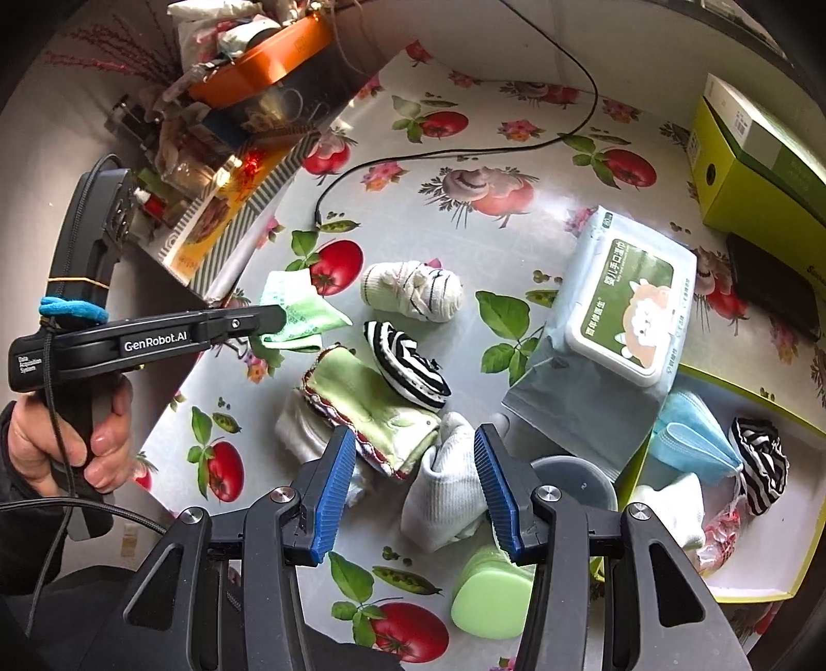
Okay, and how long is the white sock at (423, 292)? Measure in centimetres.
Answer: 8.1 cm.
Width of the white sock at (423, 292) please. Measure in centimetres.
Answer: 4.3 cm.
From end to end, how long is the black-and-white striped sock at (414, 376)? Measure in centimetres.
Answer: 7.9 cm.
